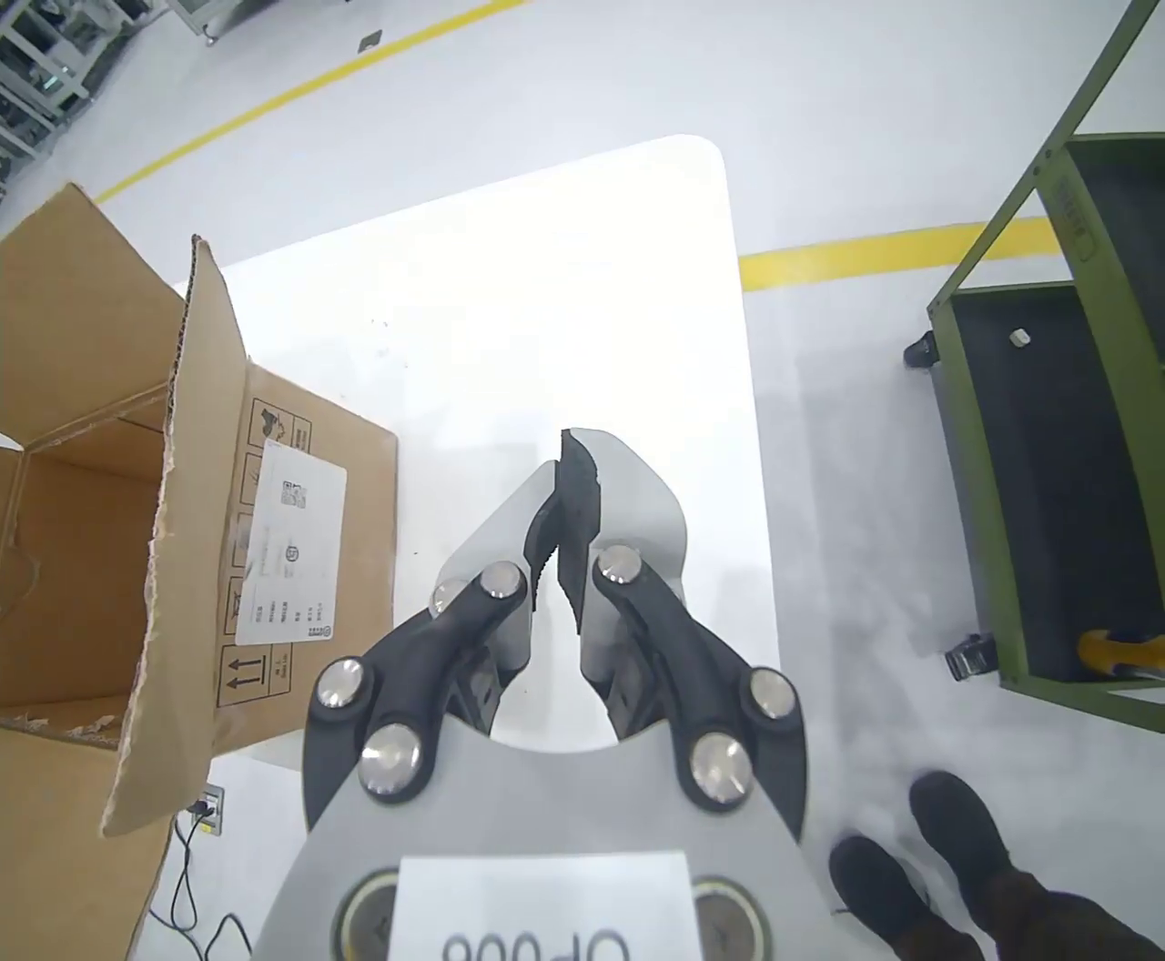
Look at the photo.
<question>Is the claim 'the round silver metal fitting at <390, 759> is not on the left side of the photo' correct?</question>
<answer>no</answer>
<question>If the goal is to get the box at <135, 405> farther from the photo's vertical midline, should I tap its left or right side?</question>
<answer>right</answer>
